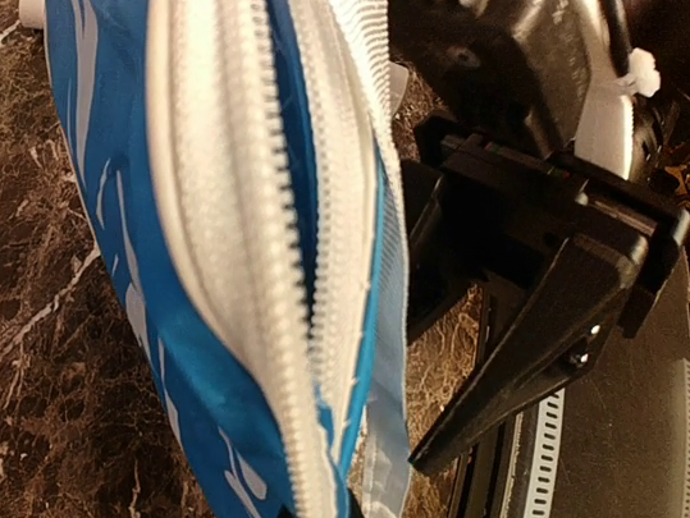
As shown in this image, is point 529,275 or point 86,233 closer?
point 529,275

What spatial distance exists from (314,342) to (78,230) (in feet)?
0.96

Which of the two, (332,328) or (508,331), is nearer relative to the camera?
(332,328)

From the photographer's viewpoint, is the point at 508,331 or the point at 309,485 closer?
the point at 309,485

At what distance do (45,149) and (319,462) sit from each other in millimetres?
356

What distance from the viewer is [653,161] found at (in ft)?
0.47

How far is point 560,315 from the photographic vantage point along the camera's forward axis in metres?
0.10

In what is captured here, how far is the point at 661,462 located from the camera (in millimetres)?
445

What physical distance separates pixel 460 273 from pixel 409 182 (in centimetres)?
4.9

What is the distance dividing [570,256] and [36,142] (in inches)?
14.85

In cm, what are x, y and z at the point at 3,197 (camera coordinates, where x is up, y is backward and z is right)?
(5.0, -26.4, -26.1)

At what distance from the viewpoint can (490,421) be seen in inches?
4.72

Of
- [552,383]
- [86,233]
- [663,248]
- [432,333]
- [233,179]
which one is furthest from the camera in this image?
[432,333]

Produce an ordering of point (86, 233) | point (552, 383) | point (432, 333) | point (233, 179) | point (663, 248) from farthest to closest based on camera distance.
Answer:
point (432, 333) → point (86, 233) → point (552, 383) → point (663, 248) → point (233, 179)

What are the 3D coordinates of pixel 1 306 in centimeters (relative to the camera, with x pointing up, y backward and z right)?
(-3.1, -23.8, -23.7)

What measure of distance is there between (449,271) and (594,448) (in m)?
0.39

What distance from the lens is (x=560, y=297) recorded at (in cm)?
10.6

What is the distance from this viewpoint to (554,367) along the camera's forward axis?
13.3 centimetres

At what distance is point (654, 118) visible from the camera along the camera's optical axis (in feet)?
0.46

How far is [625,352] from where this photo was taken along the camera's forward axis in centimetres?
48.3

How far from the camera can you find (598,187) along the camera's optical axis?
0.390 ft

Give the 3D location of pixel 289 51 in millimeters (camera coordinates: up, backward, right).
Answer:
(28, -54, -7)

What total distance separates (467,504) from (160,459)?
24.8cm
